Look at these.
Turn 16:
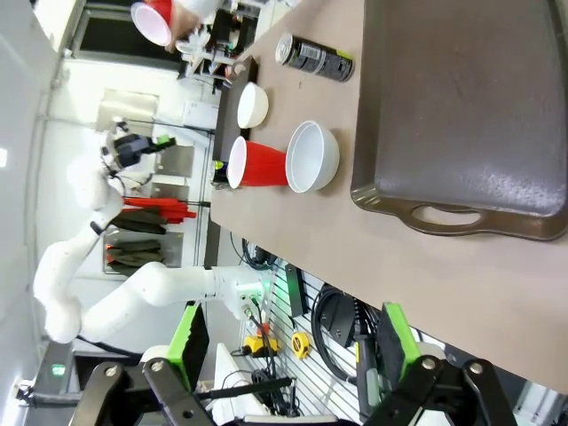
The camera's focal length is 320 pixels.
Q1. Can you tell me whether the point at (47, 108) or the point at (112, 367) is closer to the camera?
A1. point at (112, 367)

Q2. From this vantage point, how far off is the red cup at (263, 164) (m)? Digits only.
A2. 0.57

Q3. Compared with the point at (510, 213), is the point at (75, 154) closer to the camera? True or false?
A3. False.

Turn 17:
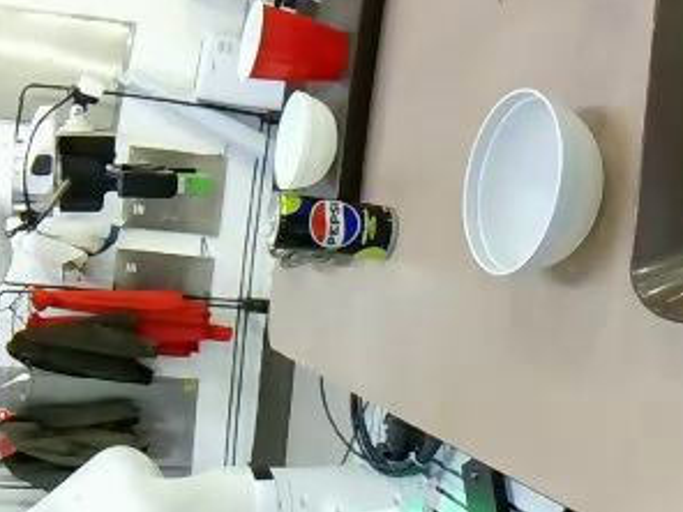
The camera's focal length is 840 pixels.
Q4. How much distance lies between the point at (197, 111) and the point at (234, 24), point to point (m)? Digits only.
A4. 0.53

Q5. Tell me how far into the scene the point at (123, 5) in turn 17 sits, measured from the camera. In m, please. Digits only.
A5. 4.28

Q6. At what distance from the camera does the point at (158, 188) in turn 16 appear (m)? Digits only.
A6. 4.06

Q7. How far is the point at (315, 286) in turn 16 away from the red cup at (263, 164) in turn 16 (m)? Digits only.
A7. 0.35

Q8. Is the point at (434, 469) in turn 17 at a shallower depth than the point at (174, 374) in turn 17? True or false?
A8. True.

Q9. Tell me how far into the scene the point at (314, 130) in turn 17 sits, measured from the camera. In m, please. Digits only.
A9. 0.92

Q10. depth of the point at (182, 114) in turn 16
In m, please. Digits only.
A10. 4.09

